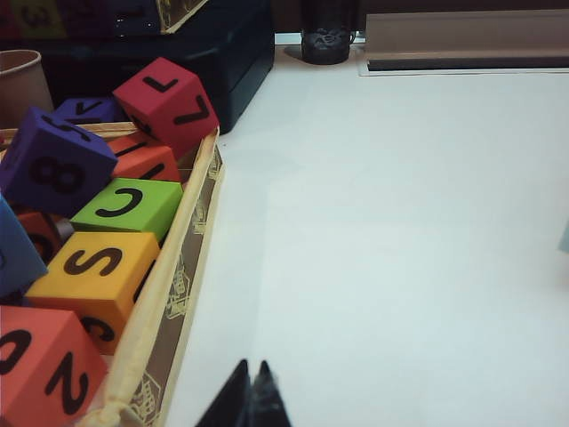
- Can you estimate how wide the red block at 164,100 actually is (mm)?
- ~60 millimeters
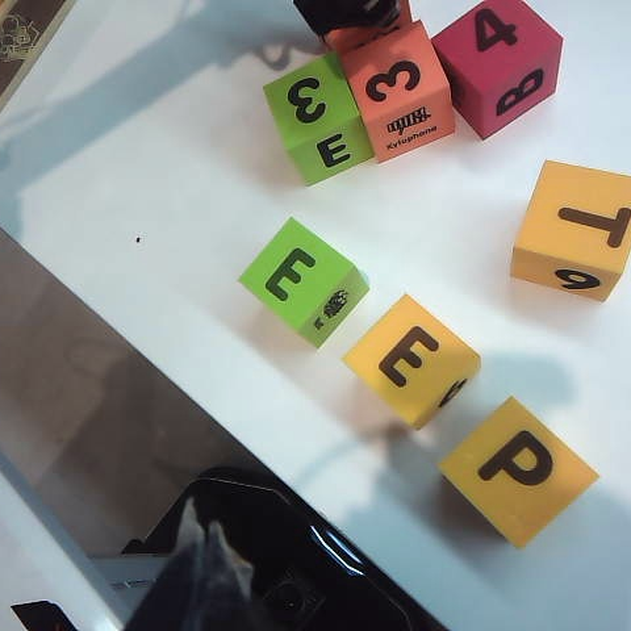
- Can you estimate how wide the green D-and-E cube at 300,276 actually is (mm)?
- ~66 millimeters
